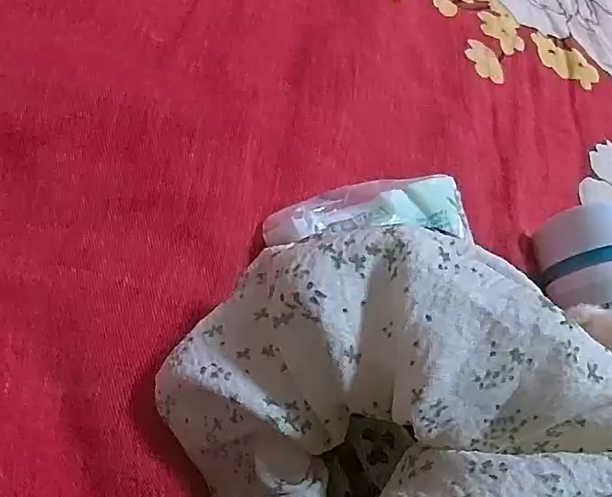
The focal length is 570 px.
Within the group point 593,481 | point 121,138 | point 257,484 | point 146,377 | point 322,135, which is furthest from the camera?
point 322,135

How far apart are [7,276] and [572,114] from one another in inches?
9.61

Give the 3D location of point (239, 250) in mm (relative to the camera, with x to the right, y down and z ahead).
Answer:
(-18, 0, 152)

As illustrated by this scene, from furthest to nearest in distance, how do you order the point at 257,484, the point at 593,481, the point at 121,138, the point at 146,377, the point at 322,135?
1. the point at 322,135
2. the point at 121,138
3. the point at 146,377
4. the point at 257,484
5. the point at 593,481

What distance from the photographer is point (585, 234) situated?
0.579ft

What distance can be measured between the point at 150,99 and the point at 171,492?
11.0cm

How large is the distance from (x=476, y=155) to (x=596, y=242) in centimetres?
5.6

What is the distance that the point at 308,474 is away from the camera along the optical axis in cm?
10.3

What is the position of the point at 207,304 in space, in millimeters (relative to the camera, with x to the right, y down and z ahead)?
(-25, 14, 143)

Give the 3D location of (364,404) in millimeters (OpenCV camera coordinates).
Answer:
(10, 26, 93)

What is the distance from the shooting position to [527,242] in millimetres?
197

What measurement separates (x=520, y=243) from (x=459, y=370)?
12.5 cm

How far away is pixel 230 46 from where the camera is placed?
183mm

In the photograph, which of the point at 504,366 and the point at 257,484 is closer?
the point at 504,366

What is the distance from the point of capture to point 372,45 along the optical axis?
209 mm

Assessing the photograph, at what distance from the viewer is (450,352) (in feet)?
0.28

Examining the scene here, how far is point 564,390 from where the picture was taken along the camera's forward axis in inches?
3.14

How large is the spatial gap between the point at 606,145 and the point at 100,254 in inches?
9.11

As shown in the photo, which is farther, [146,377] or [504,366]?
[146,377]

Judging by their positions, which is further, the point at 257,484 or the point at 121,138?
the point at 121,138

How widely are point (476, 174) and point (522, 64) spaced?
8.8 cm

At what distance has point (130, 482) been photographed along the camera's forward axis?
11.8 cm

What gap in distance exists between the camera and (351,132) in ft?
0.61
